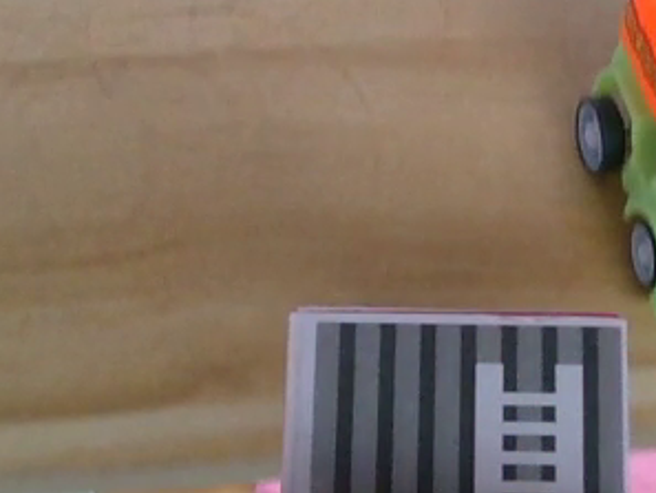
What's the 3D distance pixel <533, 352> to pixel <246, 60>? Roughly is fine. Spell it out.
four inches
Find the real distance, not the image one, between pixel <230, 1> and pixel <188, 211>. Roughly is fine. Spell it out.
two inches
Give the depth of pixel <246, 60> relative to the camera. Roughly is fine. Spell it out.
six inches
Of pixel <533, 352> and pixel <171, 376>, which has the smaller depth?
pixel <533, 352>
